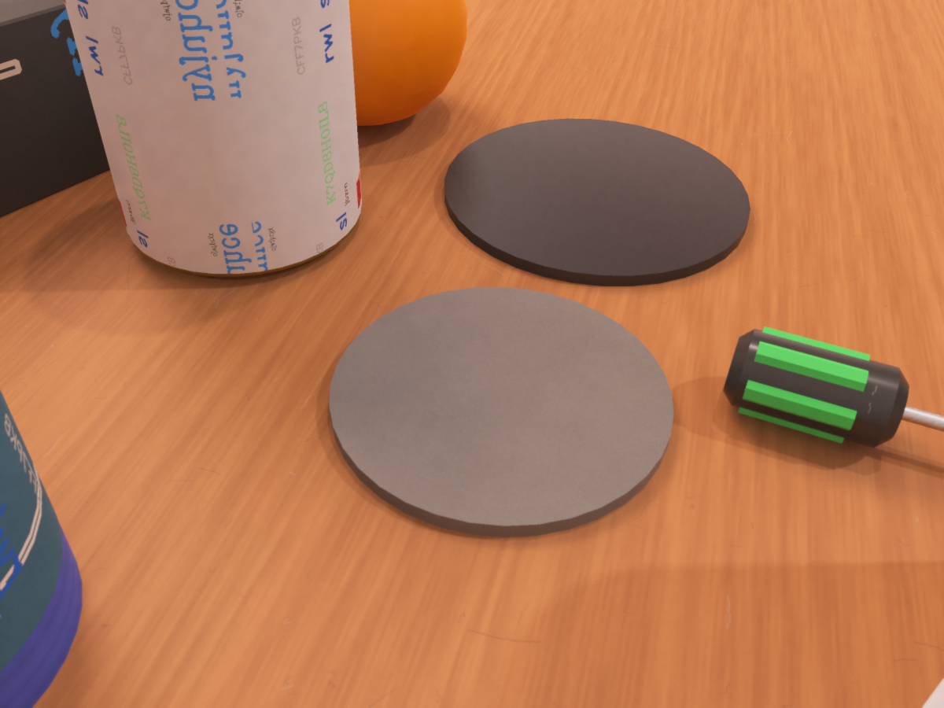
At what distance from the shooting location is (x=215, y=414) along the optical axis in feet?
0.72

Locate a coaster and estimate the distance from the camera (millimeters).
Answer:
[596, 202], 293 millimeters

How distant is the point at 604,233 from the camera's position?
0.28 meters

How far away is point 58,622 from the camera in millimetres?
165

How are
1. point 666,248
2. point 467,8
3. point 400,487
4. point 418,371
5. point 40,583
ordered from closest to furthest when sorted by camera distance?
point 40,583 < point 400,487 < point 418,371 < point 666,248 < point 467,8

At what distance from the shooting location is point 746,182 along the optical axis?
313 mm

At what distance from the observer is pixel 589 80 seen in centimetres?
37.6

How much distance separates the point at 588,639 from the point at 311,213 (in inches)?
5.67

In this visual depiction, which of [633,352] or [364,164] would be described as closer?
[633,352]

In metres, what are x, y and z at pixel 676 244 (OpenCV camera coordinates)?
(0.064, -0.034, 0.275)

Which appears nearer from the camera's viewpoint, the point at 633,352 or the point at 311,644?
the point at 311,644

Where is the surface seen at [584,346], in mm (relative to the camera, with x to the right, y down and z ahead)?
(30, -2, 236)

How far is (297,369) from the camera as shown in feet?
0.76

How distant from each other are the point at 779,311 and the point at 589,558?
0.11 meters

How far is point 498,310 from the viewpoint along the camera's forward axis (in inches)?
9.73

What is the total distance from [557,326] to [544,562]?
76 mm

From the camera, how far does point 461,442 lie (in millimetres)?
208

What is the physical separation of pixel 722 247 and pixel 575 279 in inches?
1.95
